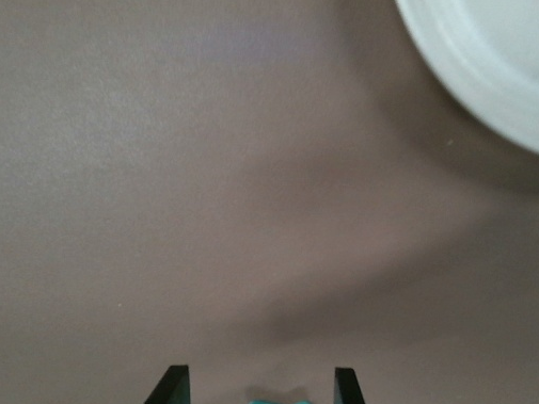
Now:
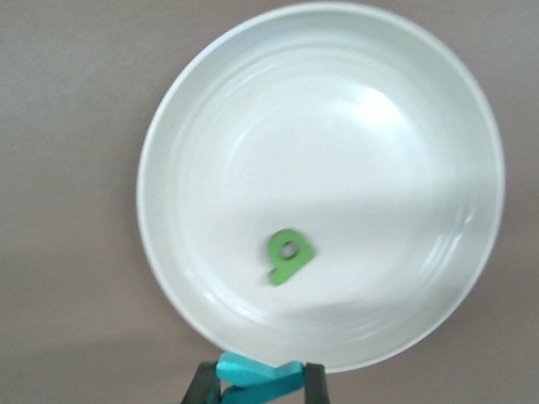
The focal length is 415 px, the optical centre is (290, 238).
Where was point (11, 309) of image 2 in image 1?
[245, 221]
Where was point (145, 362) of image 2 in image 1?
[424, 240]
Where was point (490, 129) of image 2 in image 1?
out of view
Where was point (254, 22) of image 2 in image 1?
out of view
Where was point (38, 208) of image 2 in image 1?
[239, 76]
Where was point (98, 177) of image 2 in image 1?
[300, 2]
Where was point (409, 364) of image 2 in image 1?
out of view
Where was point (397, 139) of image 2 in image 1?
out of view
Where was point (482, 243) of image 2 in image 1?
out of view
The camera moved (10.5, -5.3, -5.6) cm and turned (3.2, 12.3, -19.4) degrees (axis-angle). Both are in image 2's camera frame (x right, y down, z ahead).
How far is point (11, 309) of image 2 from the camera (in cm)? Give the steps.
In image 1: (245, 221)
Lens distortion: small
Without the rotation = (245, 221) rotated by (-3.2, -12.3, 19.4) degrees = (158, 214)
Disparity in x = 158 − 11 = 147 px
Pixels from centre = 158 − 290 = -132 px
Depth = (focal length × move right − pixels from centre × move ahead) / disparity = (415 × 10.5 − (-132) × (-5.6)) / 147 = (4357.5 − 739.2) / 147 = 3618.3 / 147 = 24.6 cm
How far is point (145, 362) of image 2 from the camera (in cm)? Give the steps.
In image 1: (424, 240)
Lens distortion: small
Without the rotation = (424, 240) rotated by (-3.2, -12.3, 19.4) degrees = (321, 290)
Disparity in x = 321 − 145 = 176 px
Pixels from centre = 321 − 290 = 31 px
Depth = (focal length × move right − pixels from centre × move ahead) / disparity = (415 × 10.5 − 31 × (-5.6)) / 176 = (4357.5 − (-173.6)) / 176 = 4531.1 / 176 = 25.7 cm
